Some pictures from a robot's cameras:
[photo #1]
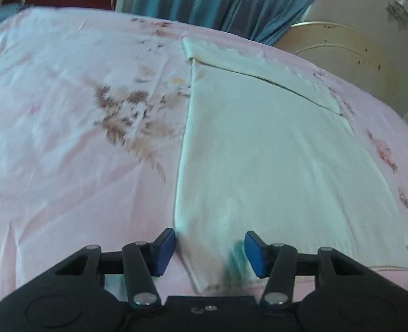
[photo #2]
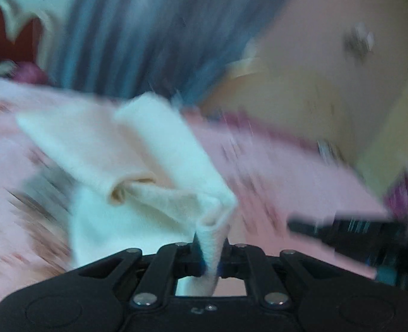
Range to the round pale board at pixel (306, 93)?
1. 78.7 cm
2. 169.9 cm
2.
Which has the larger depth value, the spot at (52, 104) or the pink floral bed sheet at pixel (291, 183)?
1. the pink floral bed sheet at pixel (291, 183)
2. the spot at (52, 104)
1.
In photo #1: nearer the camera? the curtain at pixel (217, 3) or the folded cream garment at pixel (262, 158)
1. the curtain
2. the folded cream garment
2.
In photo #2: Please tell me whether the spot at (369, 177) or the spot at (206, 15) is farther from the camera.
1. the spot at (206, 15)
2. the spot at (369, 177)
2.
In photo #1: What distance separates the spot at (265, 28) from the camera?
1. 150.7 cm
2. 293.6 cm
1.
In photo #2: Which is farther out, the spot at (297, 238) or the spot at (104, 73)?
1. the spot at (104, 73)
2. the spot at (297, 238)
1.
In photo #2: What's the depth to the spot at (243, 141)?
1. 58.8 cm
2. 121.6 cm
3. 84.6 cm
1.
